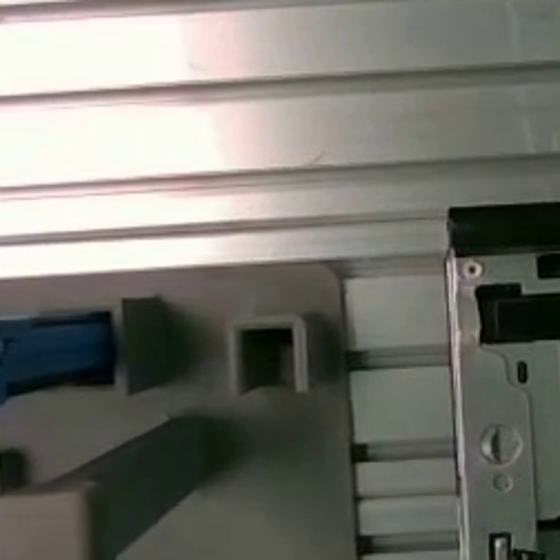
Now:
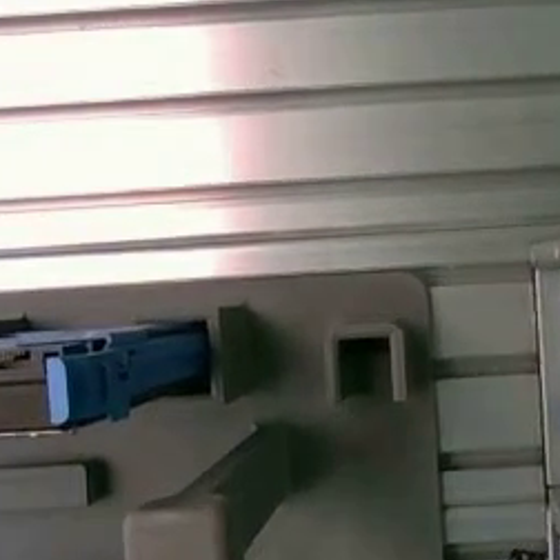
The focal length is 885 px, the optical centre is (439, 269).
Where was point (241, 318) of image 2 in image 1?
[152, 310]
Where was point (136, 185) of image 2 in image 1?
[53, 178]
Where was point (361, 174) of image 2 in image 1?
[275, 166]
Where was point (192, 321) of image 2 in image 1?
[94, 312]
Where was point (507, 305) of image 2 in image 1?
[423, 296]
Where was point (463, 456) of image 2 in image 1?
[378, 448]
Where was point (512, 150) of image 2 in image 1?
[426, 142]
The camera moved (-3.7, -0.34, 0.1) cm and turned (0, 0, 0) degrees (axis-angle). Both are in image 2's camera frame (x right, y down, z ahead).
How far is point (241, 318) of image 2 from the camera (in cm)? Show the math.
In image 1: (152, 310)
Lens distortion: small
Corrected for the turn = (152, 310) rotated by (0, 0, 0) degrees = (152, 310)
Shift in x = 152 - 241 = -89 px
Pixels from centre = 152 - 439 = -287 px
Depth = (focal length * move right - pixels from centre * move ahead) / shift = (885 * (-3.7) - (-287) * 0.1) / (-89) = (-3274.5 - (-28.7)) / (-89) = -3245.8 / (-89) = 36.5 cm
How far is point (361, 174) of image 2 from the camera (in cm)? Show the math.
In image 1: (275, 166)
Lens distortion: small
Corrected for the turn = (275, 166) rotated by (0, 0, 0) degrees = (275, 166)
Shift in x = 275 - 361 = -86 px
Pixels from centre = 275 - 439 = -164 px
Depth = (focal length * move right - pixels from centre * move ahead) / shift = (885 * (-3.7) - (-164) * 0.1) / (-86) = (-3274.5 - (-16.4)) / (-86) = -3258.1 / (-86) = 37.9 cm
